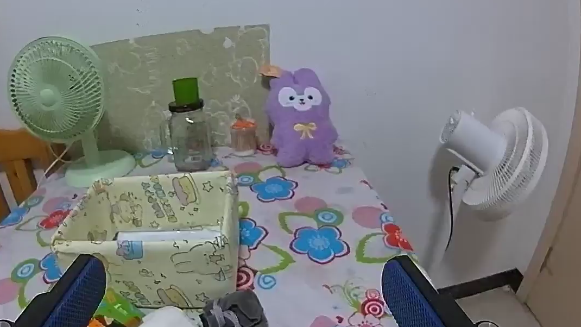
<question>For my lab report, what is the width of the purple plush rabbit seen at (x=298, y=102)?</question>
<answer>11.9 cm wide.</answer>
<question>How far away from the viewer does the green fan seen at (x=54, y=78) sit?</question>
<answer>Roughly 52.6 cm.</answer>
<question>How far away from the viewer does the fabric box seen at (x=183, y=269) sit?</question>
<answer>Roughly 31.4 cm.</answer>
